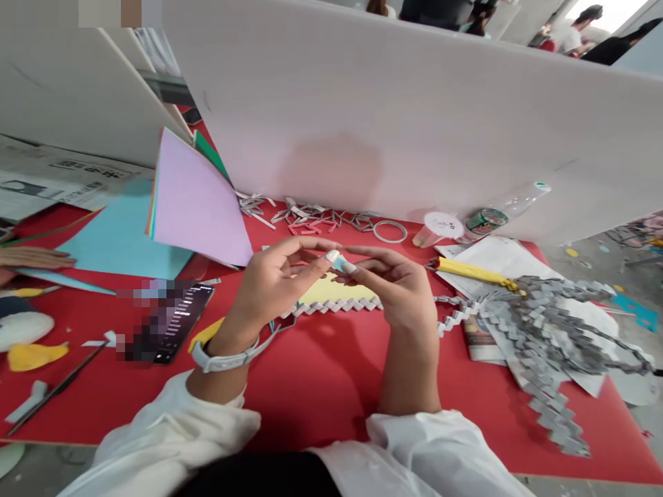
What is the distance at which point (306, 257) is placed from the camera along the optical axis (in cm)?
23.8

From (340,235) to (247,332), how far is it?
37.7 cm

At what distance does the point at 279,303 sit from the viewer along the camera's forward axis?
7.42 inches

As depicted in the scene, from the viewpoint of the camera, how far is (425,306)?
20.1 cm

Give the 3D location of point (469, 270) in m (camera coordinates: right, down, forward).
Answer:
(0.308, 0.065, 0.476)

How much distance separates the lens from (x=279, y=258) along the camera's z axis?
7.59 inches

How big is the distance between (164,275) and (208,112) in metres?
0.384

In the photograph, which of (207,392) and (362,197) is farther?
(362,197)

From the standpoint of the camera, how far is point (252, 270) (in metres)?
0.189

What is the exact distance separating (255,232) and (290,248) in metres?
0.334

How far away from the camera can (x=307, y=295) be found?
0.442 metres

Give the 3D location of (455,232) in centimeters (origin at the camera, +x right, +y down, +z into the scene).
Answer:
(26.4, -4.5, 45.7)

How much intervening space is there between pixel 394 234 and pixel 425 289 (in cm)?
36.5

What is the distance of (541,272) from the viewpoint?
0.542m

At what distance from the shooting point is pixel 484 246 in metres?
0.547

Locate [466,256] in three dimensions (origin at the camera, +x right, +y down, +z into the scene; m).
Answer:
(0.331, 0.026, 0.523)

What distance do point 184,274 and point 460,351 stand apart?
56.2 centimetres

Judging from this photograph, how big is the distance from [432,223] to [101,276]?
63.1cm

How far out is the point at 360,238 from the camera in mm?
535
